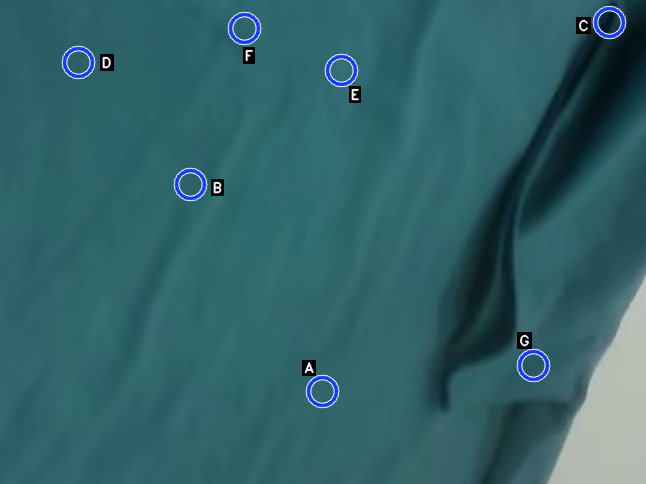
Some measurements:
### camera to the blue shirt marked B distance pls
~13.6 inches

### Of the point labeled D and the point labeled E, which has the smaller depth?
the point labeled D

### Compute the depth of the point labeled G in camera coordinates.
~21.7 inches

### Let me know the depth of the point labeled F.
~13.1 inches

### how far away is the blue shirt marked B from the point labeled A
~5.1 inches

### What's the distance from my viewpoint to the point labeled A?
~17.6 inches

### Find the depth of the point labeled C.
~19.0 inches

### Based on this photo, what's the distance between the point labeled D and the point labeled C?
~10.2 inches

